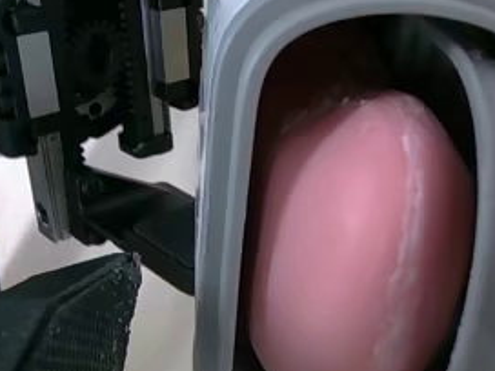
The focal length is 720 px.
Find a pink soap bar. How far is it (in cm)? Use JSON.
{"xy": [366, 200], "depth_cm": 7.5}
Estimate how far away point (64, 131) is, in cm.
16.9
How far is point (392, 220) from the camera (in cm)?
7.4
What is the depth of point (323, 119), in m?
0.086
